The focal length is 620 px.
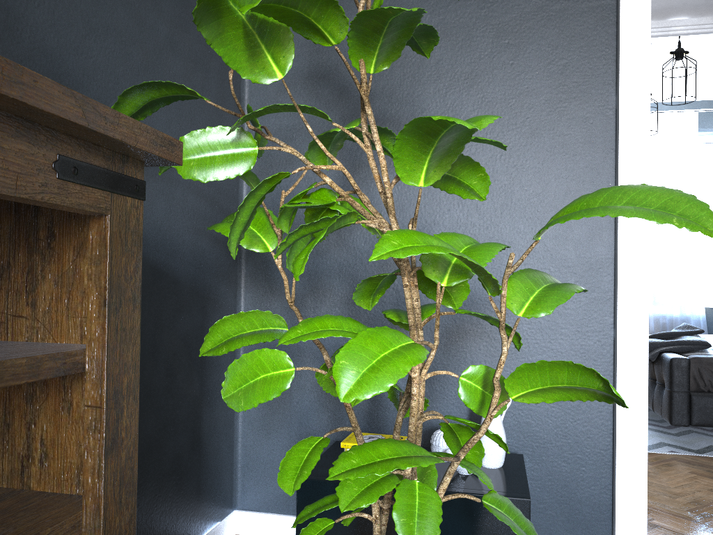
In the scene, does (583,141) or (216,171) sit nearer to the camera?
(216,171)

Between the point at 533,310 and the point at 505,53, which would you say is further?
the point at 505,53

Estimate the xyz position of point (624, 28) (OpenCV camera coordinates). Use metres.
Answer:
(0.90, -0.84, 2.07)

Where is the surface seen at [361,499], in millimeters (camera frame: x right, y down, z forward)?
(9, 369, 1027)

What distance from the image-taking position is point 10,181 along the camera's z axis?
702 millimetres

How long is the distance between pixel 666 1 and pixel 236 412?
256 centimetres

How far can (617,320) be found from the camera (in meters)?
2.05

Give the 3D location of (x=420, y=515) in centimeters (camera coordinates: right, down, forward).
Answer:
(11, 40, 104)

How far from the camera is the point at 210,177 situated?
49.3 inches

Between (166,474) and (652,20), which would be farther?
(652,20)

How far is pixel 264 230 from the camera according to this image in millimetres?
1478

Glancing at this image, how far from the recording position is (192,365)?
2025mm

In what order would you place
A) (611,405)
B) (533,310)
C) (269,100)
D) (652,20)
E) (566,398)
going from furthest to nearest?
(652,20) → (269,100) → (611,405) → (533,310) → (566,398)

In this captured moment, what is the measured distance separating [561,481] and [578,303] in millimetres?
615

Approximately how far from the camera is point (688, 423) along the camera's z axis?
11.9ft

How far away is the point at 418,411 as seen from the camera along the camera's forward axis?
1132mm

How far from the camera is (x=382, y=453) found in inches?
38.0

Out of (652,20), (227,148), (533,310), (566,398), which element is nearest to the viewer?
(566,398)

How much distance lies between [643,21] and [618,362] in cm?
114

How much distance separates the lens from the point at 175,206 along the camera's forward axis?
74.9 inches

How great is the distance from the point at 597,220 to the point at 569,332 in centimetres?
39

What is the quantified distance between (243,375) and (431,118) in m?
0.59

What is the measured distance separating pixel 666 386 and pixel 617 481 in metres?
1.96
